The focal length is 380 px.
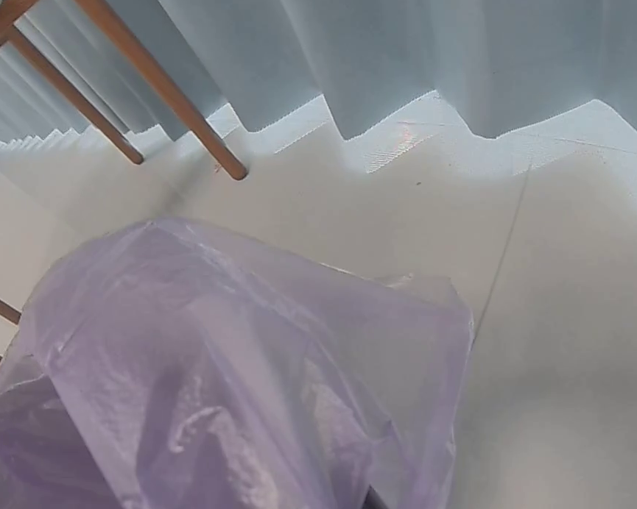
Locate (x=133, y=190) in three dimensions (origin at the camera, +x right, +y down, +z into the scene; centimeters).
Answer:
(-37.4, -13.4, 72.6)

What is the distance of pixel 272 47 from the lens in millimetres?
518

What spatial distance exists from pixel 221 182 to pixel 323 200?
20.5 cm

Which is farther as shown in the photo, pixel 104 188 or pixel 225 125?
pixel 104 188

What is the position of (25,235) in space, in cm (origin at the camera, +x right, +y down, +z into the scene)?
(-80.6, -6.8, 89.1)

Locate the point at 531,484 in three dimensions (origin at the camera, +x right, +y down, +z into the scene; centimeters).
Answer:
(16.8, 17.5, 24.1)

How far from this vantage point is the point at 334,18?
37.8 cm

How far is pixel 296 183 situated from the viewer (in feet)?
1.758

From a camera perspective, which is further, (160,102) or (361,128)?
(160,102)

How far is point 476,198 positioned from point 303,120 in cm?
32.5

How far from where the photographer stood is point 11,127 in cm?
129.1

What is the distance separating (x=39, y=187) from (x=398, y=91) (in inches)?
44.76

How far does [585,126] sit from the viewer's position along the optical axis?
1.307ft

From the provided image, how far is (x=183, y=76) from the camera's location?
615 mm

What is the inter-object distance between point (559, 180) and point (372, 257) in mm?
228

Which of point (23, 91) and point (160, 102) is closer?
point (160, 102)

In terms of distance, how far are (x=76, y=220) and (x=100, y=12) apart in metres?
0.550

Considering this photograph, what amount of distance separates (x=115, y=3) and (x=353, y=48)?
390 mm

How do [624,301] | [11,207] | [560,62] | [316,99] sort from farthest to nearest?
1. [11,207]
2. [316,99]
3. [560,62]
4. [624,301]

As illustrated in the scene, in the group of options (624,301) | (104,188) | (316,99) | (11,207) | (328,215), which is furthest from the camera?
(11,207)

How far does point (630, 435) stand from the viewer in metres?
0.227

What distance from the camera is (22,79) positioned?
0.869 metres

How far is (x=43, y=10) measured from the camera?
1.757ft
